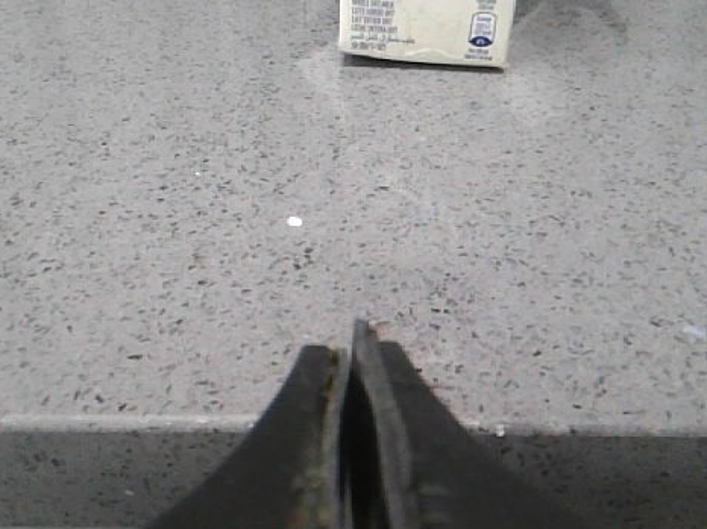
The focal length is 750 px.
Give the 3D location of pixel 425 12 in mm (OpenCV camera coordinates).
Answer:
(30, -104, 304)

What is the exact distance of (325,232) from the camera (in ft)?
0.729

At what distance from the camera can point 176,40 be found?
1.131 ft

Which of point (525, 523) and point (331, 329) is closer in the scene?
point (525, 523)

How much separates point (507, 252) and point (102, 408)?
116mm

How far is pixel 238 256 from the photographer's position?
0.212m

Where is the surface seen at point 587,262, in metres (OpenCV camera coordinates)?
(0.066, -0.001, 0.211)

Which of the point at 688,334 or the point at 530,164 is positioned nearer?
the point at 688,334

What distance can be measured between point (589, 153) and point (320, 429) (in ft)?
0.669

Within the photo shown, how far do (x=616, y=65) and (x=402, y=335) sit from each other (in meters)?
0.200

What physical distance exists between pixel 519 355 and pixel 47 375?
4.39 inches

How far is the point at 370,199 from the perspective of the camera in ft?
0.777

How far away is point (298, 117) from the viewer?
0.283 meters

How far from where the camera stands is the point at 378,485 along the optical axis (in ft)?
0.284

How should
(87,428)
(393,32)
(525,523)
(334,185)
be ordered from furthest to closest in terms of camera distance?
(393,32) > (334,185) > (87,428) > (525,523)

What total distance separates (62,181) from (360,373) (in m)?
0.178

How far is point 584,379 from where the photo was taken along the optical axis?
0.577ft

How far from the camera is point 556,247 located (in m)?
0.217

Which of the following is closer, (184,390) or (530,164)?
(184,390)

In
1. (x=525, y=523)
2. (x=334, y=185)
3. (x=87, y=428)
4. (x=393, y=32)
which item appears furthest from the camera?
(x=393, y=32)

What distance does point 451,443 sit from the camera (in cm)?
8.3

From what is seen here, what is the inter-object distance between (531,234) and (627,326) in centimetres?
4.3

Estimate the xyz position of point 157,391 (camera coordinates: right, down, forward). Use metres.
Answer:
(-0.045, 0.029, 0.173)
